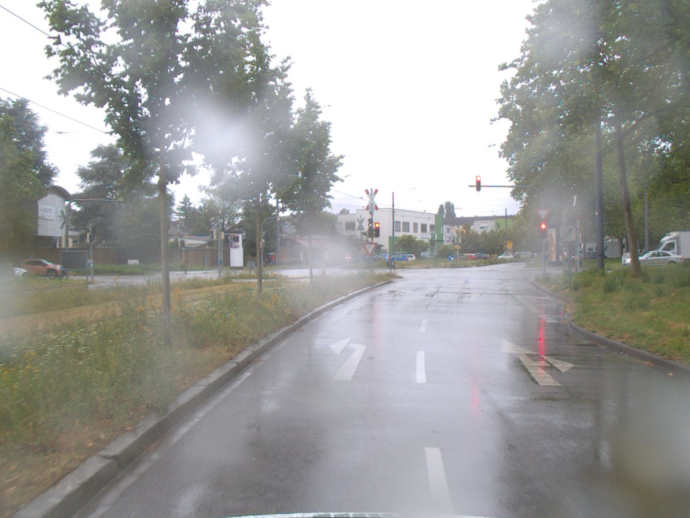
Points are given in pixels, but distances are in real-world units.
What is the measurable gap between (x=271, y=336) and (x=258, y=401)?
4772 millimetres

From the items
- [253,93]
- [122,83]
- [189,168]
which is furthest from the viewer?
[253,93]

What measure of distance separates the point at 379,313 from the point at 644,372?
91.6 feet

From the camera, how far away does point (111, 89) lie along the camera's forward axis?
9902mm

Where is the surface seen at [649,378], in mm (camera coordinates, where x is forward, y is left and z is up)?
(8868, -3837, -1432)

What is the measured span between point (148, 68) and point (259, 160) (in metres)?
7.03

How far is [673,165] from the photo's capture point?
40034mm

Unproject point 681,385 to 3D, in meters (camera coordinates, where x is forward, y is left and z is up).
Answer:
(8.47, -4.05, -1.45)

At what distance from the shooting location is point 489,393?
792 centimetres

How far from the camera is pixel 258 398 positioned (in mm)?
7412

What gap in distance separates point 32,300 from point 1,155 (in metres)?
4.29

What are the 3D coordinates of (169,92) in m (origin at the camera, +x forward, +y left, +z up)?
(9.97, 2.53, 2.29)

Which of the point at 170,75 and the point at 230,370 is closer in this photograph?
the point at 230,370

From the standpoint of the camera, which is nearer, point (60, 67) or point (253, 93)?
point (60, 67)

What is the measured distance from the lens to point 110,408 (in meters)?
5.95

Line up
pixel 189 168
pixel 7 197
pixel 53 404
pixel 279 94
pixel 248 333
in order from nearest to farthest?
1. pixel 53 404
2. pixel 189 168
3. pixel 248 333
4. pixel 279 94
5. pixel 7 197

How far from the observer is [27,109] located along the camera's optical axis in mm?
76600

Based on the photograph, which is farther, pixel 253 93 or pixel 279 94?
pixel 253 93

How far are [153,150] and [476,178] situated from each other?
33022mm

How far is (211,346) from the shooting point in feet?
33.5

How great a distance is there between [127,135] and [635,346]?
28.0 feet

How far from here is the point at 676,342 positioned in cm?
1094

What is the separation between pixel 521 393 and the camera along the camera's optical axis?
782 cm
